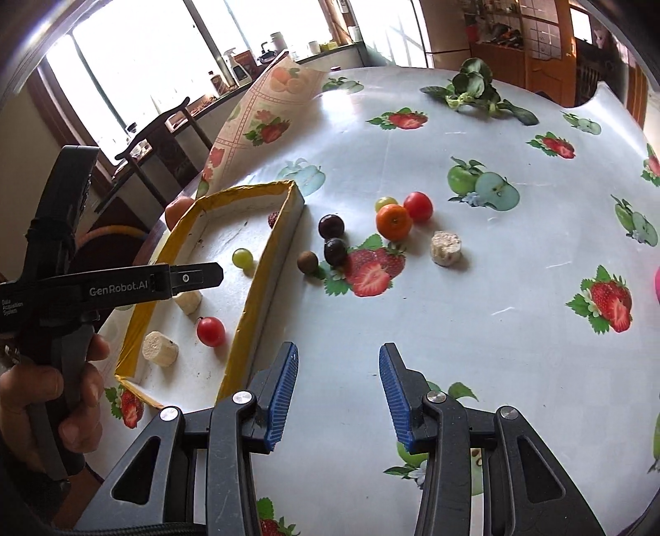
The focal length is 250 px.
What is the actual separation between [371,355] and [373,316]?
0.113 ft

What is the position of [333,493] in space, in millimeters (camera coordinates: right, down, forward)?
(-2, 149, 135)

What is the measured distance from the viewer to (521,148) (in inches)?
9.95

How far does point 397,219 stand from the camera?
0.229 meters

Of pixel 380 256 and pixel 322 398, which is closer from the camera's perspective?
pixel 322 398

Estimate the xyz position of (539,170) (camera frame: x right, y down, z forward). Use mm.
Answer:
(269, -152, 231)

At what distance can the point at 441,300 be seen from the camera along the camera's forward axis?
0.662 feet

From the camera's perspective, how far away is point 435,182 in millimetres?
270

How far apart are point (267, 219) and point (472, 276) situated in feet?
0.858

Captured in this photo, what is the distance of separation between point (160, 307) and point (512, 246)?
1.448ft

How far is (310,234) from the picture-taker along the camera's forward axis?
11.46 inches

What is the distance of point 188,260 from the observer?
338mm

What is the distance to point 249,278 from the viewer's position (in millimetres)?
279

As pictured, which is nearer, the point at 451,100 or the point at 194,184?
the point at 451,100

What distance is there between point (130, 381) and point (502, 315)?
0.425m

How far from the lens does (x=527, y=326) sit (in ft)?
0.524

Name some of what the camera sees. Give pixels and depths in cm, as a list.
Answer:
- shallow yellow-rimmed box (252, 297): 21.6 cm
- pale cut chunk (160, 349): 22.9 cm
- green grape (242, 258): 27.6 cm
- red cherry tomato (210, 331): 22.6 cm
- table (357, 165): 32.0 cm
